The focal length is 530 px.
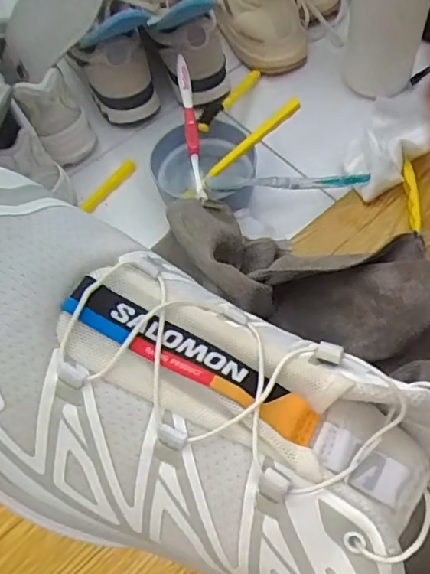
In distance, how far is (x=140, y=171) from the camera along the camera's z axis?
2.085 ft

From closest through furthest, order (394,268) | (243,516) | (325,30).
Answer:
(243,516) < (394,268) < (325,30)

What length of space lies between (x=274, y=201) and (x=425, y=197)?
0.172m

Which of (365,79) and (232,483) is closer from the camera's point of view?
(232,483)

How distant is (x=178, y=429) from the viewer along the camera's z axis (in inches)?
6.61

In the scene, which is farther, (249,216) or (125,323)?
(249,216)

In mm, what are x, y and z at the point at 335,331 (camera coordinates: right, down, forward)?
(113, 41, 488)

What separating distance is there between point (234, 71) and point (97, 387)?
607 millimetres

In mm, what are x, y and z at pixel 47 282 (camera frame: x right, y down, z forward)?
(-55, -1, 178)

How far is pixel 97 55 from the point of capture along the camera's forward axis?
0.591m

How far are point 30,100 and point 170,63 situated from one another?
173 millimetres

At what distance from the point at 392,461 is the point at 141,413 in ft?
0.274

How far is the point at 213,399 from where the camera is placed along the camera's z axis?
0.554 feet

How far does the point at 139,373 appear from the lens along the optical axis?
0.174m

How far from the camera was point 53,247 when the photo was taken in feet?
0.596

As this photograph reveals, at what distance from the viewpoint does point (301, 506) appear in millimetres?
156

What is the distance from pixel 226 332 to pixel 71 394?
0.178 ft

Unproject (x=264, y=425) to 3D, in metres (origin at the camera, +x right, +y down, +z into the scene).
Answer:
(0.016, 0.044, 0.165)

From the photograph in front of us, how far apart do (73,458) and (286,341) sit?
80 millimetres

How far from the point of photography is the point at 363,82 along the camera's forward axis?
2.073 feet

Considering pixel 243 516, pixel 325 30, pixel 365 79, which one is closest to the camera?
pixel 243 516

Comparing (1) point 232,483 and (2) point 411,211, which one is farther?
(2) point 411,211

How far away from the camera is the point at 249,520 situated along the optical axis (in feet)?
0.533
